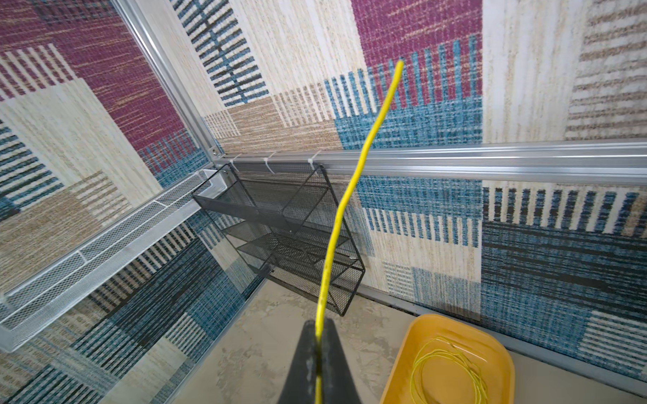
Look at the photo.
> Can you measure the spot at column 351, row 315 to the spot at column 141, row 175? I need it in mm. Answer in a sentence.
The estimated distance from the spot at column 141, row 175 to the spot at column 351, row 315 is 607 millimetres.
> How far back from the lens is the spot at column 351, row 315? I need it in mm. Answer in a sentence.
The photo places the spot at column 351, row 315 at a depth of 607 millimetres.
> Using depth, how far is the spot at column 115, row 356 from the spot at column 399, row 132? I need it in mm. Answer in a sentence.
From the spot at column 115, row 356 to the spot at column 399, row 132 it is 770 millimetres.
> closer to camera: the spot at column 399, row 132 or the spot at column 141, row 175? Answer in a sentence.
Weighing the spot at column 399, row 132 against the spot at column 141, row 175 for camera distance, the nearer is the spot at column 399, row 132.
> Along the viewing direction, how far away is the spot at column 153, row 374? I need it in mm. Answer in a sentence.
In this image, the depth of the spot at column 153, row 374 is roughly 618 millimetres.
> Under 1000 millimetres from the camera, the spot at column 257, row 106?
yes
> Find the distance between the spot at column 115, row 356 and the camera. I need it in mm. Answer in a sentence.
From the look of it, the spot at column 115, row 356 is 553 millimetres from the camera.
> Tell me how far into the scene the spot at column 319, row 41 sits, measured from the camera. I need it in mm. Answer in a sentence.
The spot at column 319, row 41 sits 341 millimetres from the camera.
